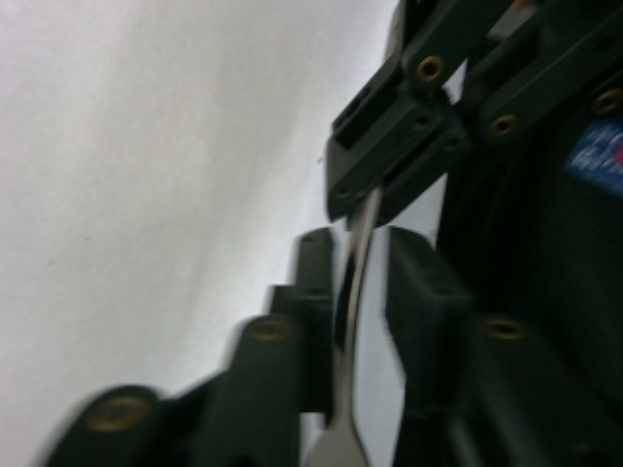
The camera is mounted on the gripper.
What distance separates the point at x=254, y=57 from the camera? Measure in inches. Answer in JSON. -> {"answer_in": 7.1}
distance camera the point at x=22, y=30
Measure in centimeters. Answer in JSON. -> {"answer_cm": 16.1}
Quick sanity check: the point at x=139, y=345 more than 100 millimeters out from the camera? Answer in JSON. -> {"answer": true}
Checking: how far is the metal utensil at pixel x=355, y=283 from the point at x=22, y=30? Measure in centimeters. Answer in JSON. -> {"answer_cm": 16.1}
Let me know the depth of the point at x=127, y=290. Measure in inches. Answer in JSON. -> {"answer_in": 6.1}
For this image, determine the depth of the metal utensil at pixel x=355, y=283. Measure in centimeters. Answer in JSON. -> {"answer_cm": 9.6}
